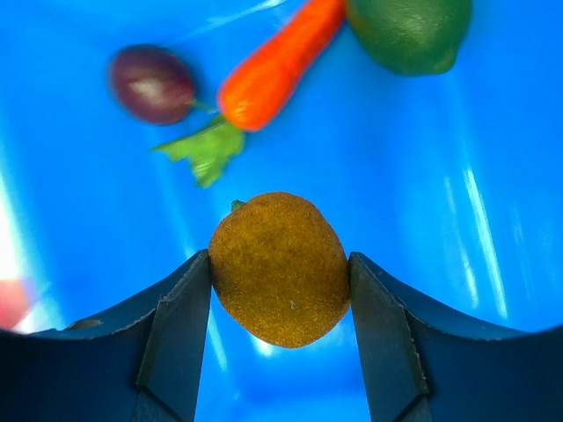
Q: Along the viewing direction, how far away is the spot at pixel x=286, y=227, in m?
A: 0.126
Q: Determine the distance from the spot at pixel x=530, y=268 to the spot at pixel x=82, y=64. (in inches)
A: 13.6
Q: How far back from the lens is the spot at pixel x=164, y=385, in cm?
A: 8.6
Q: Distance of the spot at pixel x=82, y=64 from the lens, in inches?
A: 9.4
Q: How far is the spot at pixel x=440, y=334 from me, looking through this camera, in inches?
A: 2.5
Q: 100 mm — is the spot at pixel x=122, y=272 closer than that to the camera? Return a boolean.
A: false
